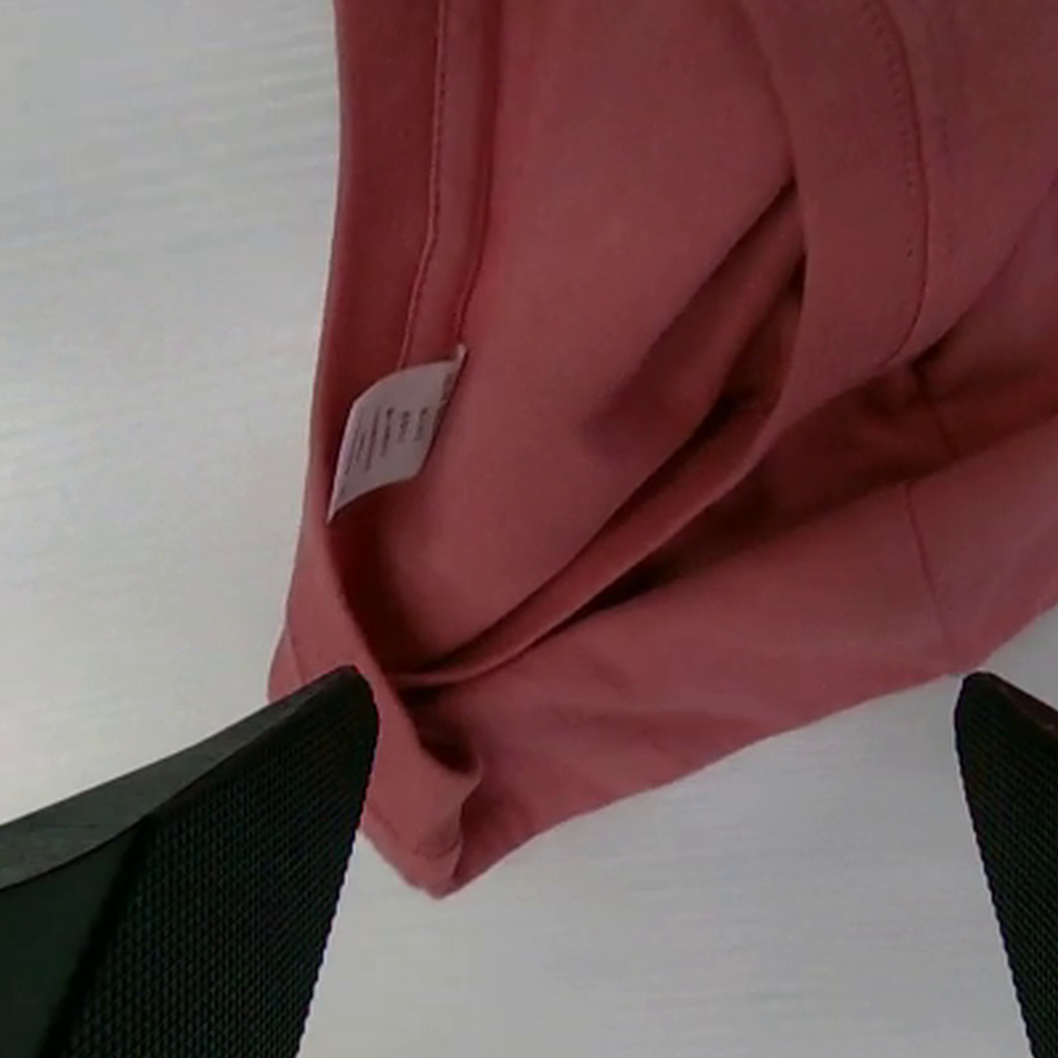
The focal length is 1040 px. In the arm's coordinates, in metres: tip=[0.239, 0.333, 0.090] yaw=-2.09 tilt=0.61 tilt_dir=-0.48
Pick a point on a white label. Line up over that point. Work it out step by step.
White label: at (396, 436)
Where the gripper would land: (670, 589)
Gap right in the image ≈ -0.050 m
Gap up in the image ≈ 0.030 m
Image right, in the arm's axes = (cos(yaw), sin(yaw)) = (cos(-2.09), sin(-2.09)) = (-0.496, -0.868)
Image up, in the arm's axes = (-sin(yaw), cos(yaw)) = (0.868, -0.496)
Move = gap right * image right + gap up * image up = -0.050 * (-0.496, -0.868) + 0.030 * (0.868, -0.496) = (0.051, 0.029) m
New position = tip + move = (0.239, 0.333) + (0.051, 0.029) = (0.290, 0.362) m
Length of the move = sqrt(0.051^2 + 0.029^2) = 0.059 m
Already lined up (within 0.02 m)? 0.059 >= 0.02, so no
